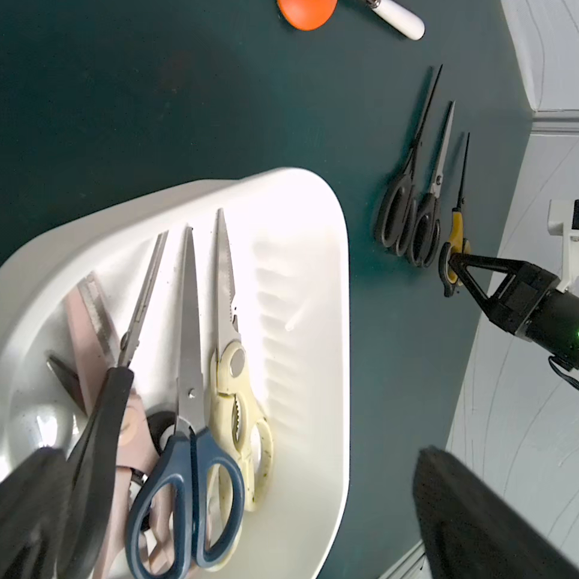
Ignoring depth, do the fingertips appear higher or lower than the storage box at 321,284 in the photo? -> lower
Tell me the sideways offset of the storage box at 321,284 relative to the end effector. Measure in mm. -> 40 millimetres right
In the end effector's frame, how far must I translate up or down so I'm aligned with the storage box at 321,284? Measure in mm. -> 23 millimetres down
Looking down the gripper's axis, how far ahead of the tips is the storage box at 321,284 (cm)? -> 11.7 centimetres
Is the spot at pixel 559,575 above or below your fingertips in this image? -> below
